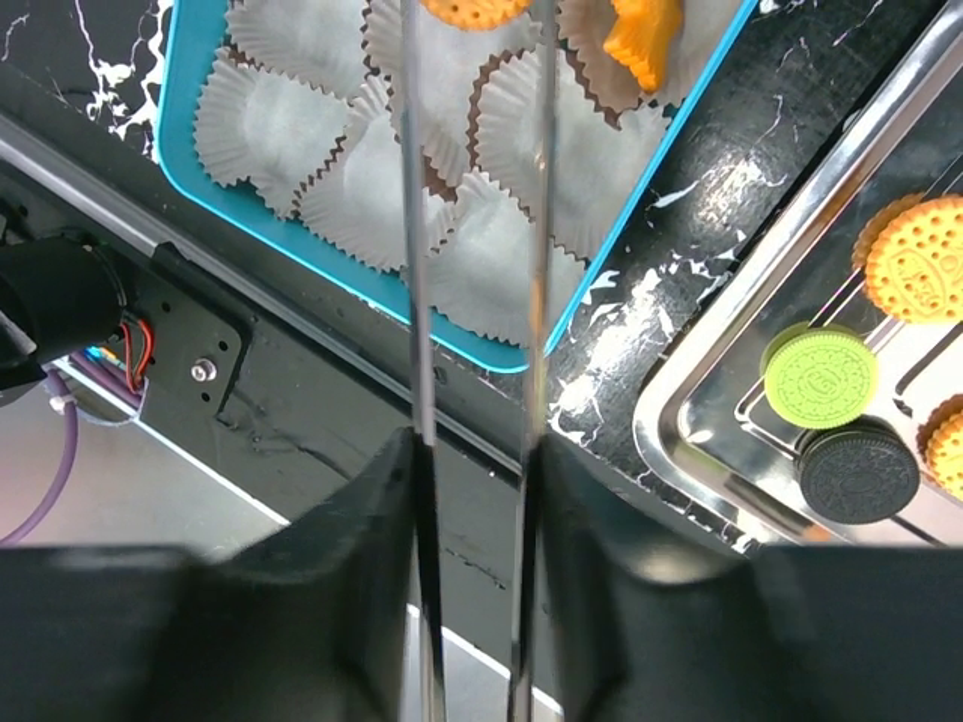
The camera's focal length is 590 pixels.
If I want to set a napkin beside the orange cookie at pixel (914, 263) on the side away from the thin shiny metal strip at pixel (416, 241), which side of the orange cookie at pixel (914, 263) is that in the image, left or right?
Right.

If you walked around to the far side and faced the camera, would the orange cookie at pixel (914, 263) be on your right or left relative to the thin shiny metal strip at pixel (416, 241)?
Left.

